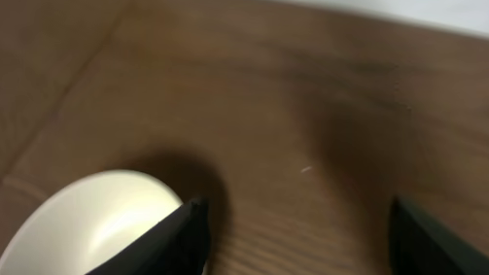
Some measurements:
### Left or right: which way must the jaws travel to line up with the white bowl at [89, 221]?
left

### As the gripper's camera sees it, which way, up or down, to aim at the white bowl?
down

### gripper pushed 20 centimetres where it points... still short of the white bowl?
no

